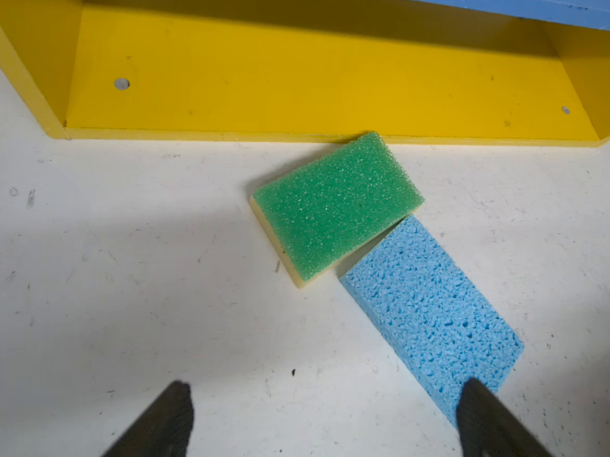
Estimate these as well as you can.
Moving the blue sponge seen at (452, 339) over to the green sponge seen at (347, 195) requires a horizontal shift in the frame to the left.
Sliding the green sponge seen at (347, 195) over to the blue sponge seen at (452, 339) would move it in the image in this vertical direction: down.
